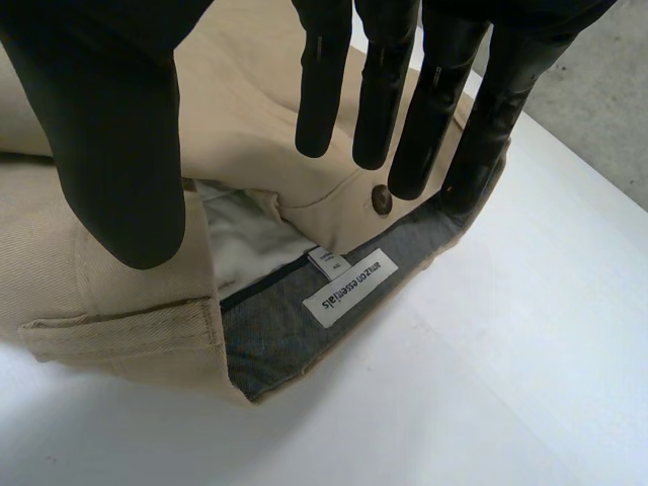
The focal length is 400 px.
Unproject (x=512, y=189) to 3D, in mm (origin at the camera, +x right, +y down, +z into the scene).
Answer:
(202, -53, 417)

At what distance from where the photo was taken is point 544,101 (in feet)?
2.029

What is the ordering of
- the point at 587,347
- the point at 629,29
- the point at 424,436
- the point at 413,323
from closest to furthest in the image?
the point at 424,436 → the point at 413,323 → the point at 587,347 → the point at 629,29

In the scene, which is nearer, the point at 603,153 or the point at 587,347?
the point at 587,347

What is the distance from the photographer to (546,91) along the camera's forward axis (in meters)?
0.612

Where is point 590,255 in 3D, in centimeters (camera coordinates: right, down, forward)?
(26.1, 1.5, 38.2)

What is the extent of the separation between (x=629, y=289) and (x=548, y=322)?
158mm

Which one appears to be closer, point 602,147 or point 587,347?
point 587,347

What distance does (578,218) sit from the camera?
17.21 inches

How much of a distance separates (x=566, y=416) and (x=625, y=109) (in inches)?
20.72

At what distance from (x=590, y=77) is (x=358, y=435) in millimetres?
633

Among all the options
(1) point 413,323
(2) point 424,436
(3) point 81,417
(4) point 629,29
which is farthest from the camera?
(4) point 629,29

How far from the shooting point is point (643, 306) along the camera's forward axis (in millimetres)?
362

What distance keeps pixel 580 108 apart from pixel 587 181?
0.410 feet

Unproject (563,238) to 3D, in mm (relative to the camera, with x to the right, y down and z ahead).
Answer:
(235, -1, 382)

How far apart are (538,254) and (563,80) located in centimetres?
40.2

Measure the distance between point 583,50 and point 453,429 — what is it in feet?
1.996

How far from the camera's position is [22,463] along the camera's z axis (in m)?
0.135

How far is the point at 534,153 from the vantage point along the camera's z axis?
0.534 m

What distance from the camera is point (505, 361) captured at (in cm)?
23.7

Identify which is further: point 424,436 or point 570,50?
point 570,50

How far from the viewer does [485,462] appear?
0.625 feet

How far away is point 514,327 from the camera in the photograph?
0.854ft
